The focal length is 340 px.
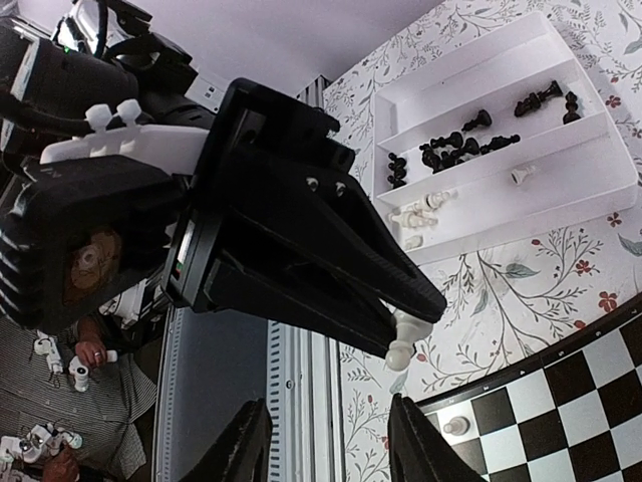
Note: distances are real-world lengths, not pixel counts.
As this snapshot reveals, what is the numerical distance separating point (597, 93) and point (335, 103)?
1.508 feet

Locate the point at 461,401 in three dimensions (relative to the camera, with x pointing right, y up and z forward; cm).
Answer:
(11.2, -13.0, 23.8)

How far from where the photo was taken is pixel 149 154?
10.3 cm

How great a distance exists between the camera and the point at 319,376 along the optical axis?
0.38 m

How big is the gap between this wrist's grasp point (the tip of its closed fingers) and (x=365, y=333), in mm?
30

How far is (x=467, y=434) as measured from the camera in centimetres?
22.2

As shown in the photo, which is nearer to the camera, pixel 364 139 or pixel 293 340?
pixel 293 340

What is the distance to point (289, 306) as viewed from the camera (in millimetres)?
116

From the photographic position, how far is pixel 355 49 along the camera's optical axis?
25.55 inches

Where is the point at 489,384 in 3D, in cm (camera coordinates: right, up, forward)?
(13.0, -11.3, 23.0)

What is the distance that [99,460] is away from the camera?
0.76m

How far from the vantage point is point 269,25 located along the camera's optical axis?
1.957ft

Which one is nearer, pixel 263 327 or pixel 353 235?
pixel 353 235

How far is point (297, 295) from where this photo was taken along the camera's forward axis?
0.12 m

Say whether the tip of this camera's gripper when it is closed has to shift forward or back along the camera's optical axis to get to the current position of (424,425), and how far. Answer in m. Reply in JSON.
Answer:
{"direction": "back", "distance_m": 0.021}

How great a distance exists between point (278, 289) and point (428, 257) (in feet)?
0.79

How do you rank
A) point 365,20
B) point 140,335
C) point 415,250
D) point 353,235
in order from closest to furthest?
point 353,235 < point 415,250 < point 365,20 < point 140,335

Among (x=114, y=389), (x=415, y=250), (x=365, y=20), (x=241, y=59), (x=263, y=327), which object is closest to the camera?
(x=415, y=250)

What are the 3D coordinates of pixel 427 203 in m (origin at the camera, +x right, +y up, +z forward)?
(0.112, 0.038, 0.351)

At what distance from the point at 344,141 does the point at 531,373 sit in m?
0.43

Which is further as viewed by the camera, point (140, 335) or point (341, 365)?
point (140, 335)

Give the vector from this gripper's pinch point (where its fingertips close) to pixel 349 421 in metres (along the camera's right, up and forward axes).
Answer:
(0.027, -0.138, 0.230)

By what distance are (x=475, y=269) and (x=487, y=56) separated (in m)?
0.28

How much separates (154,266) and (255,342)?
1.394ft

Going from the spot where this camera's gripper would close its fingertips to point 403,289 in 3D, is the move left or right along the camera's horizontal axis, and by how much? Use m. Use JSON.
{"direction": "right", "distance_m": 0.024}

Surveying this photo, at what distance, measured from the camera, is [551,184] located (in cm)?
26.3

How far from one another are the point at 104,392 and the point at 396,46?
1.15 meters
